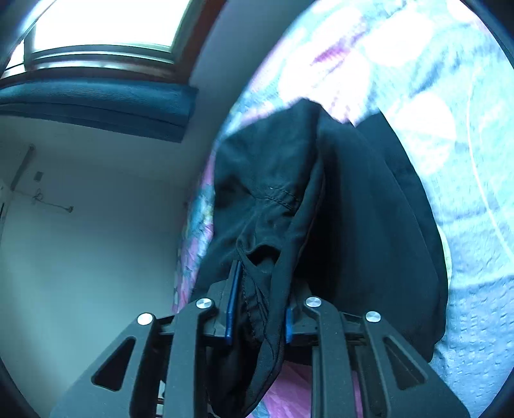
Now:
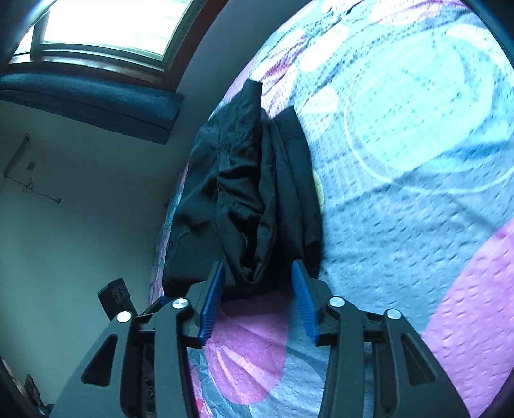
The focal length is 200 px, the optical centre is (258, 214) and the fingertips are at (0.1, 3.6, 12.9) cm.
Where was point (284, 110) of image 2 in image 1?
[368, 117]
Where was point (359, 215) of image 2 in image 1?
[490, 303]
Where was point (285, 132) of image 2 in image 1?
[387, 157]
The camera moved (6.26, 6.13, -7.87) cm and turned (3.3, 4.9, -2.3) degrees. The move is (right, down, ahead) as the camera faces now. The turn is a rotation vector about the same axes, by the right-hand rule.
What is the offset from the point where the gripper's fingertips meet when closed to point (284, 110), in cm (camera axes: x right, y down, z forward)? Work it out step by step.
Same point in image 1: (368, 117)
Lens distortion: too large to triangulate
Depth by eye ≈ 23.8 cm
Right of the camera ≈ 3.4 cm
Down from the camera ≈ -13.9 cm
Offset = (right, down, depth) - fingertips = (3.4, -13.9, 23.8) - (0.1, 3.6, 12.9) = (3.3, -17.5, 10.9) cm
Would the fingertips close on that exact spot? no
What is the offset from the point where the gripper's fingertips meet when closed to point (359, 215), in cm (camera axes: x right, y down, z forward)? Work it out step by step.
Same point in image 1: (490, 303)
Lens distortion: too large to triangulate
Depth by eye ≈ 13.0 cm
Right of the camera ≈ 7.2 cm
Down from the camera ≈ 0.0 cm
Offset = (right, down, depth) - fingertips = (7.2, 0.0, 13.0) - (0.1, 3.6, 12.9) = (7.1, -3.6, 0.1) cm
Would the fingertips close on that exact spot? no
